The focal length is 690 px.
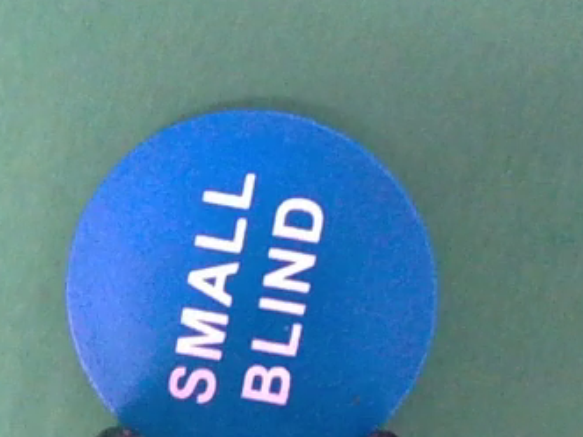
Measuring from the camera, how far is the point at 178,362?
0.09 meters

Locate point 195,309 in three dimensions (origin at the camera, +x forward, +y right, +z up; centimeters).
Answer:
(8.5, -1.2, -1.1)

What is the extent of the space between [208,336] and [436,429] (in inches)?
1.36

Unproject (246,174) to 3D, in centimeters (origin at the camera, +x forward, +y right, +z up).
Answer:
(8.5, -0.6, 0.5)

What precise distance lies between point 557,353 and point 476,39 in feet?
0.14

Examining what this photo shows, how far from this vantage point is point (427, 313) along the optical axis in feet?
0.29

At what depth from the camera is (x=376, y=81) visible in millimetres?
90

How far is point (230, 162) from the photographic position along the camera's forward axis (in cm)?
8.5

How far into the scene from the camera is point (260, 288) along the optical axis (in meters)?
0.09

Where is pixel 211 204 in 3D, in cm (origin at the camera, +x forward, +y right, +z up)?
(8.5, -1.0, 0.2)

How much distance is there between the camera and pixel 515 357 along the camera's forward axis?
9.4cm

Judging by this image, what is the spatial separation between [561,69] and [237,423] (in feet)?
0.20

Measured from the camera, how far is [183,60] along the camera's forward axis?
8.8 cm

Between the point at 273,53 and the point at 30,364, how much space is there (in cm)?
5.3

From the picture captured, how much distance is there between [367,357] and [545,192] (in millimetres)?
32

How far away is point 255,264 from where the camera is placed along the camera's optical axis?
0.280 ft

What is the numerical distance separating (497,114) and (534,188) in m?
0.01

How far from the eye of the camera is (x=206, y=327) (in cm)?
8.6
